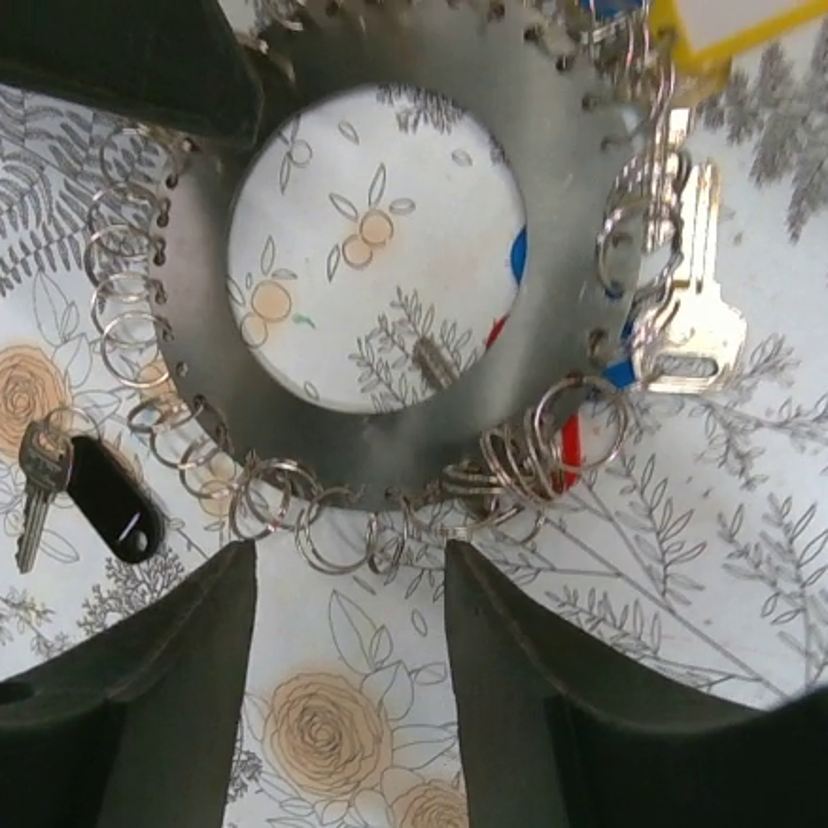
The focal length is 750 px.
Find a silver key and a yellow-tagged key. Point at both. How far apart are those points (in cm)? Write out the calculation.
Silver key: at (696, 331), depth ≈ 17.5 cm
Yellow-tagged key: at (717, 29), depth ≈ 16.6 cm
Offset across the image ≈ 6.7 cm
Depth offset = 17.5 − 16.6 = 0.9 cm
Straight-line distance = √(offset across the image² + depth offset²) = √(6.7² + 0.9²) = 6.8 cm
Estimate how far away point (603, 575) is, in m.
0.188
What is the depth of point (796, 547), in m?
0.172
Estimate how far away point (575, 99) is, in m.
0.176
